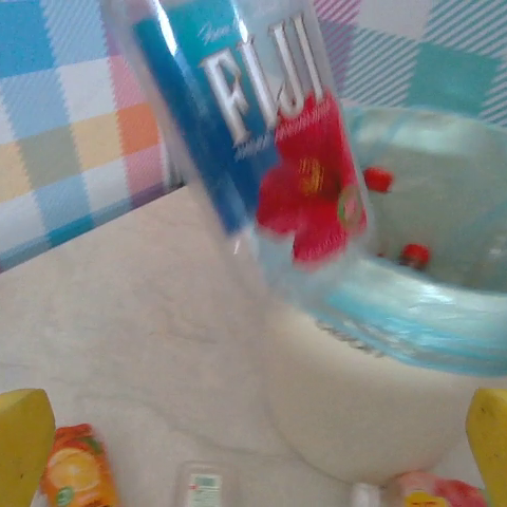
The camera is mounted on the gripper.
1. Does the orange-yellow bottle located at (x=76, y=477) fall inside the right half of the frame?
No.
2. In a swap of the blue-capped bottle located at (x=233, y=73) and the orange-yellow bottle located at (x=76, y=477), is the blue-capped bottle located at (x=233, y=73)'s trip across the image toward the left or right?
Left.
